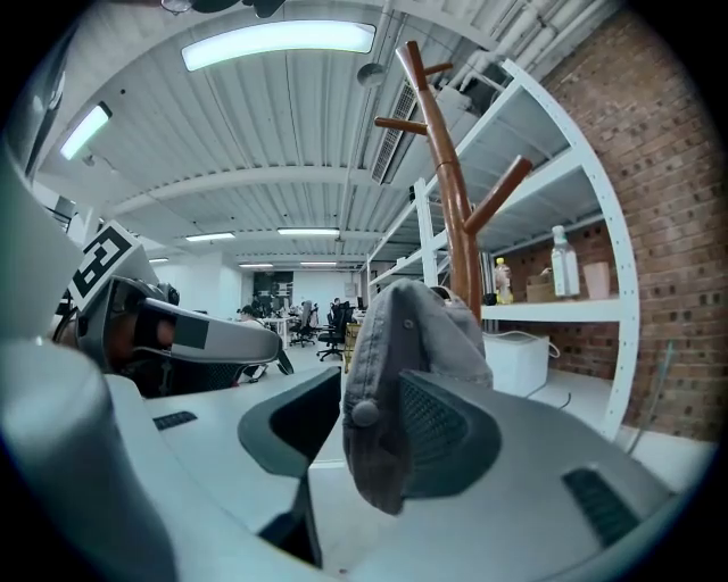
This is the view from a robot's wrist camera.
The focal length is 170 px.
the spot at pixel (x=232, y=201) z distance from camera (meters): 2.40
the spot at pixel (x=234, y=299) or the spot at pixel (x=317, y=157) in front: spot at pixel (x=317, y=157)
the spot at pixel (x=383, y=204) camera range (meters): 2.90
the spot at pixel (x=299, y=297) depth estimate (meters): 4.26
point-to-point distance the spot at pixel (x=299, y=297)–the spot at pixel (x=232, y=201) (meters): 2.64
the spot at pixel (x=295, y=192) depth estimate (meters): 2.48
